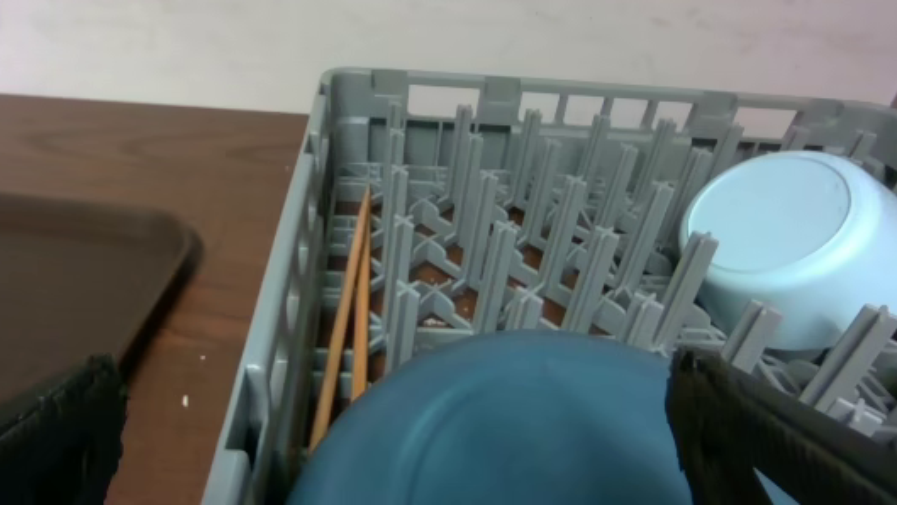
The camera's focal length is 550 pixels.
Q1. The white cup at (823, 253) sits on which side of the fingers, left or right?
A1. right

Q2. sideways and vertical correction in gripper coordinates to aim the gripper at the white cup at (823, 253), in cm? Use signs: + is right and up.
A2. 22.0, -6.8

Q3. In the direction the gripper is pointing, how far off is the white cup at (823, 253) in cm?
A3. 16.7

